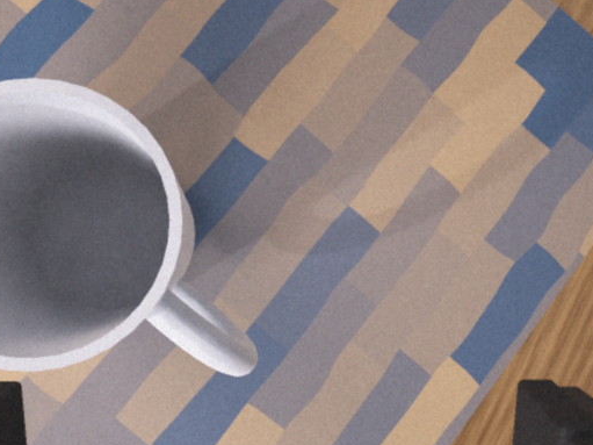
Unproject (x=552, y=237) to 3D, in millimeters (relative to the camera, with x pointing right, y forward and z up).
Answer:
(121, 266, -7)

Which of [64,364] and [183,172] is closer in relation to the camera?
[64,364]

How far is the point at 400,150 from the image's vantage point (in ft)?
0.842

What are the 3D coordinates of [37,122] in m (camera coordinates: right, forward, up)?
(-0.075, 0.156, 0.029)

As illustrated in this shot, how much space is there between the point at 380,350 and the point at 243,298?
6.6 cm

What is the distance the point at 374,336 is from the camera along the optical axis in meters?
0.250

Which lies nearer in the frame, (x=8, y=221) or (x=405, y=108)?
(x=8, y=221)

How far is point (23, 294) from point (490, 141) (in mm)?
210

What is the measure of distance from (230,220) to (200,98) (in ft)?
0.183

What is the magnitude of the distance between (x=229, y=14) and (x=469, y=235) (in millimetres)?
149

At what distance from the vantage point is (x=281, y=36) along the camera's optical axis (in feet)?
0.822

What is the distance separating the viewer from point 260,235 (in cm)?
24.5

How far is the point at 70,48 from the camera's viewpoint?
23.6cm

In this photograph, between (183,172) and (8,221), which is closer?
(8,221)

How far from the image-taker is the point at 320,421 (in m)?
0.245

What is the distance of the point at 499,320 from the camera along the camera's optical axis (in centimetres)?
26.0

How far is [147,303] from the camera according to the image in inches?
5.16

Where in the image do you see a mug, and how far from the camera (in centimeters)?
(44, 232), 22.7 centimeters
